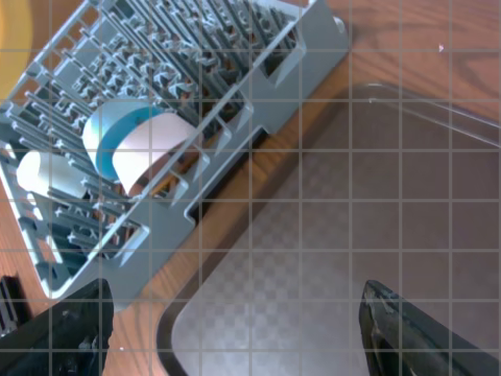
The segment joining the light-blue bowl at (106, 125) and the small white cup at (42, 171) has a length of 16.6 centimeters.
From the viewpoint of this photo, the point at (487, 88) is 35.9 centimeters away.
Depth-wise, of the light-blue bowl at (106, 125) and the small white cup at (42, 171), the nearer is the light-blue bowl.
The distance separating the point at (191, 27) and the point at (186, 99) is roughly 11.4 centimeters.
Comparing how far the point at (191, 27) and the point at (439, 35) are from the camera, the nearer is the point at (439, 35).
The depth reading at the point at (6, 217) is 65.1 centimeters.
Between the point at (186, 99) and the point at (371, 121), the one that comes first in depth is the point at (371, 121).
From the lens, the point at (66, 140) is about 60.3 centimeters away.
